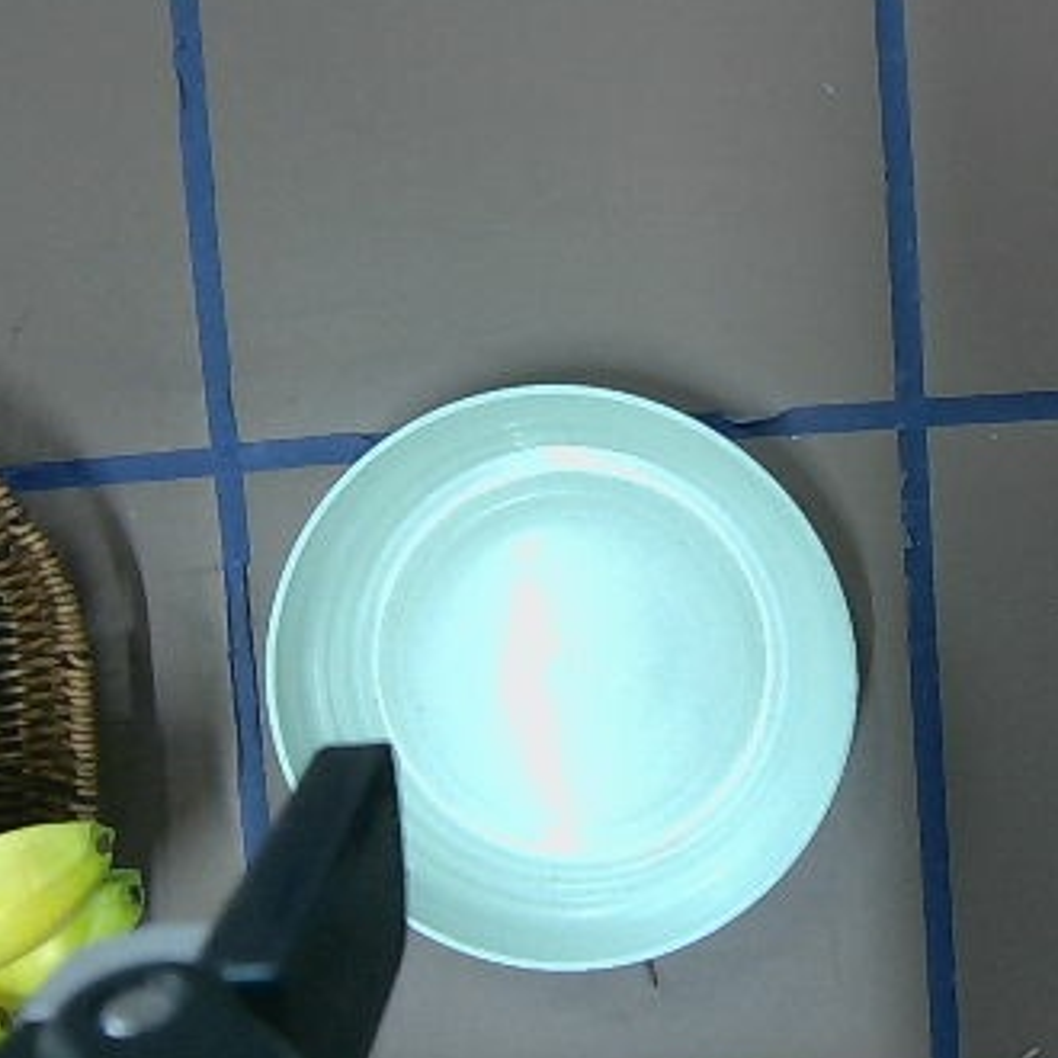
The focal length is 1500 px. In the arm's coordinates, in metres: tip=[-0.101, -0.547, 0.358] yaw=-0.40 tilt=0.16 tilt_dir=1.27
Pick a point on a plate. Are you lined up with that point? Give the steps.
Plate: pixel (562, 594)
Spot straight below the gripper: (816, 476)
Error right in the picture ≈ -0.088 m
Error up in the picture ≈ -0.039 m
Picture right, in the arm's axes = (cos(yaw), sin(yaw)) = (cos(-0.40), sin(-0.40)) = (0.921, -0.389)
Picture up, in the arm's axes = (-sin(yaw), cos(yaw)) = (0.389, 0.921)
Move = error right × picture right + error up × picture up = -0.088 × (0.921, -0.389) + (-0.039) × (0.389, 0.921) = (-0.096, -0.002) m
Goal = tip + move = (-0.101, -0.547) + (-0.096, -0.002) = (-0.197, -0.549) m
Length of the move = √((-0.096)² + (-0.002)²) = 0.096 m
Lined up (within 0.02 m)? 0.096 ≥ 0.02, so no
